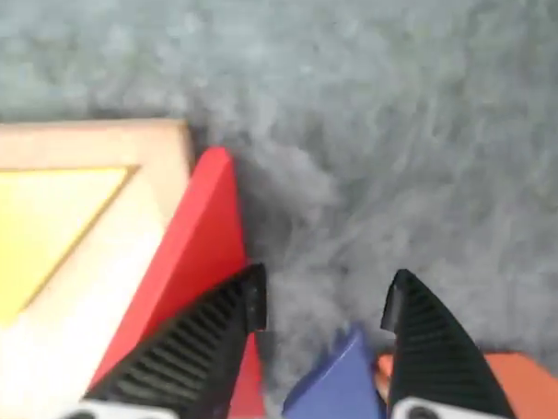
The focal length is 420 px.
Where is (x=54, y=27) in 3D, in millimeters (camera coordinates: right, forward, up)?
(-53, 100, 43)

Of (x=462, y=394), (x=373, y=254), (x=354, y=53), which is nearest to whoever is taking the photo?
(x=462, y=394)

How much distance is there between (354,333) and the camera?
0.440 ft

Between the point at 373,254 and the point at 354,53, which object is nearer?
the point at 354,53

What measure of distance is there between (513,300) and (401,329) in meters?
0.05

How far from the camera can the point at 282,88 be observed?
4.08 inches

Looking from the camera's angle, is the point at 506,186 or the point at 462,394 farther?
the point at 506,186

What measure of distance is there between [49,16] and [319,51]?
0.211 feet

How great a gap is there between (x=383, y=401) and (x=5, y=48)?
0.497ft

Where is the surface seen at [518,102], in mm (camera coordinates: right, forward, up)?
(59, 103, 26)

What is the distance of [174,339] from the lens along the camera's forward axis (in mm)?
91

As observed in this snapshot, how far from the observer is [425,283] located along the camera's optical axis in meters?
0.13

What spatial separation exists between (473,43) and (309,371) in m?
0.11

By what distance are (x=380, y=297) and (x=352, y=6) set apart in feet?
0.27

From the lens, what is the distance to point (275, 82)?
0.10 m

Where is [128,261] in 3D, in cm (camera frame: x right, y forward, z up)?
(-4.5, 12.4, -1.5)

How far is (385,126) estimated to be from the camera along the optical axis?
10.6 cm

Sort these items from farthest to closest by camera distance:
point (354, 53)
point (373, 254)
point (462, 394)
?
point (373, 254)
point (354, 53)
point (462, 394)

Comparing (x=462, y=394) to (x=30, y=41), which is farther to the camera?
(x=30, y=41)

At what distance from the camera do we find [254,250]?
0.406 feet

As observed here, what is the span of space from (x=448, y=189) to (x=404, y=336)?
4.2 cm

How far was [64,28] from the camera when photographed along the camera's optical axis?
0.327ft

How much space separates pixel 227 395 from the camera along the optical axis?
9.6cm
